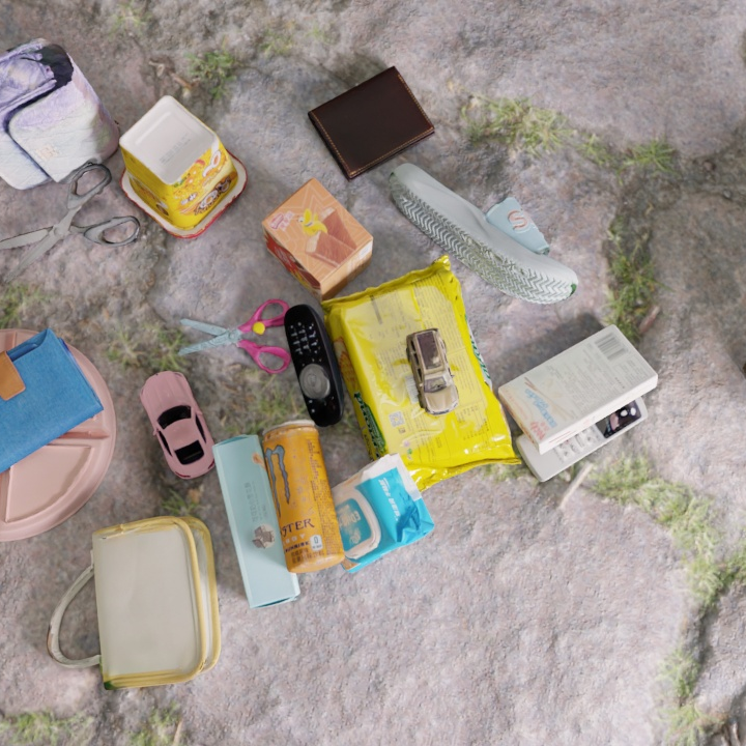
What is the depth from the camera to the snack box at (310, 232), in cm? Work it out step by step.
Edges: (281, 203), (354, 278)
Physical size across the line of sight ~ 11.4 cm
Size in pixels = sqrt((354 - 281)**2 + (278 - 203)**2) = 105 px
Focal length ~ 950 px
Depth = focal length * physical size / size in pixels = 950 * 11.4 / 105 = 103.1 cm
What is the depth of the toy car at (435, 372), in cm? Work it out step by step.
Edges: (421, 330), (442, 414)
Physical size across the line of sight ~ 9.0 cm
Size in pixels = sqrt((442 - 421)**2 + (414 - 330)**2) = 87 px
Depth = focal length * physical size / size in pixels = 950 * 9.0 / 87 = 98.3 cm
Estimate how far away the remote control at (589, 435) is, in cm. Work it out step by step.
Edges: (518, 455), (647, 414)
Physical size across the line of sight ~ 15.1 cm
Size in pixels = sqrt((647 - 518)**2 + (455 - 414)**2) = 135 px
Depth = focal length * physical size / size in pixels = 950 * 15.1 / 135 = 106.3 cm
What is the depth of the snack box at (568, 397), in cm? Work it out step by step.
Edges: (517, 424), (639, 352)
Physical size across the line of sight ~ 15.7 cm
Size in pixels = sqrt((639 - 517)**2 + (424 - 352)**2) = 142 px
Depth = focal length * physical size / size in pixels = 950 * 15.7 / 142 = 105.0 cm
